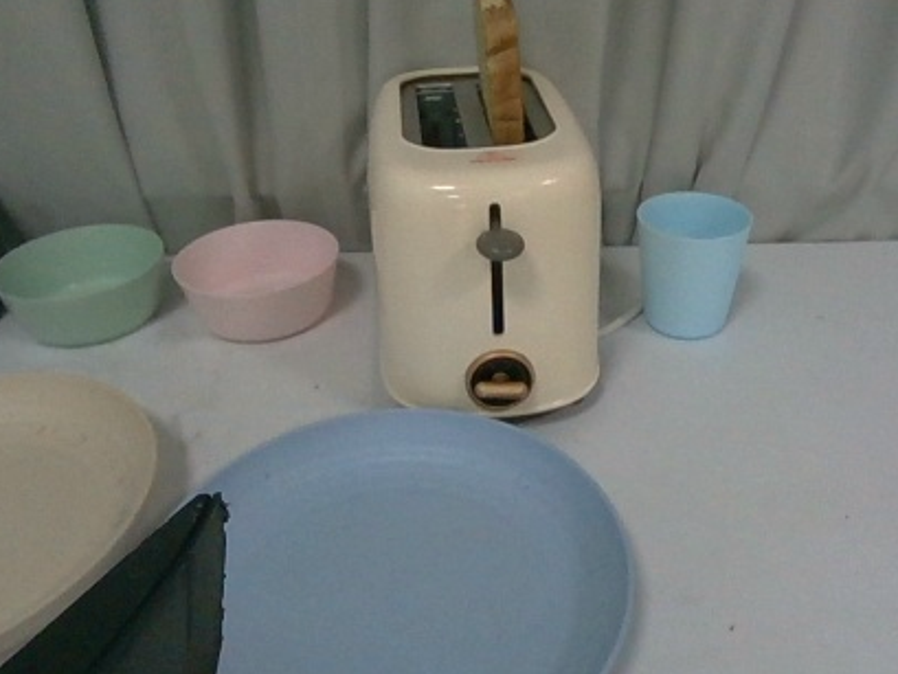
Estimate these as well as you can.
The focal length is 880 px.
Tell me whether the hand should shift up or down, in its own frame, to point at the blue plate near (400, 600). down
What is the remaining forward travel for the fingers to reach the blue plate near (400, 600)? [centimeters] 21.5 cm
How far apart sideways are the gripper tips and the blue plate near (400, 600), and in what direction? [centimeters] left by 4.5 cm
